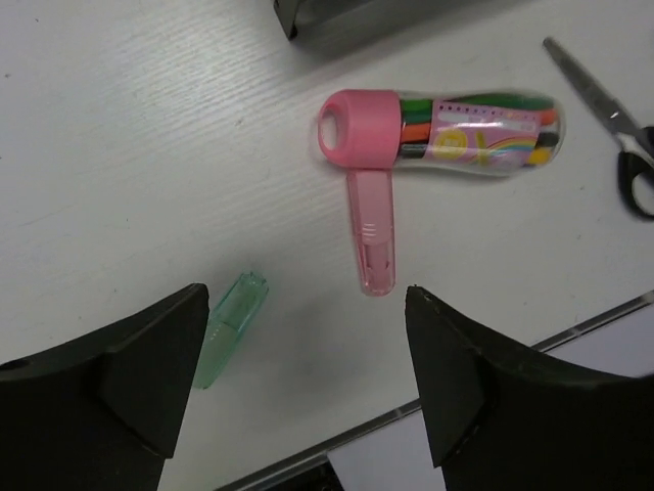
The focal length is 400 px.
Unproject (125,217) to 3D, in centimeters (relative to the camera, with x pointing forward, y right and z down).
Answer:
(23.9, -11.6, -1.9)

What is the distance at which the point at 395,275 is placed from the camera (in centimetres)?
27.4

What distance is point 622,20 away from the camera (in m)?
0.26

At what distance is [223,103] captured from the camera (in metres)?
0.23

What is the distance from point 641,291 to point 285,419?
0.948 ft

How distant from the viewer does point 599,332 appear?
0.31 m

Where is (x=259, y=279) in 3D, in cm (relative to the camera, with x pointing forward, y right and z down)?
(25.4, -3.8, 1.9)

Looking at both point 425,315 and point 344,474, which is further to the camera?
point 344,474

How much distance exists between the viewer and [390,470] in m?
0.31

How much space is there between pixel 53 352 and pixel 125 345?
14mm

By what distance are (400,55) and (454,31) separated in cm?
3.7

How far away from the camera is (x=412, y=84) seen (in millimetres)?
247

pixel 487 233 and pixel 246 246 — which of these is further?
pixel 487 233

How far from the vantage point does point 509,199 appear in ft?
0.90

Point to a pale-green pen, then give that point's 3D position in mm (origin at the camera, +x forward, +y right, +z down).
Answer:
(230, 329), at (253, -56, 51)

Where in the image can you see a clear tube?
[470,135]

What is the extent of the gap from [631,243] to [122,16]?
14.58 inches

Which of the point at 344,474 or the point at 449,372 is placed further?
the point at 344,474

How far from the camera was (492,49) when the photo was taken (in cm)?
24.9
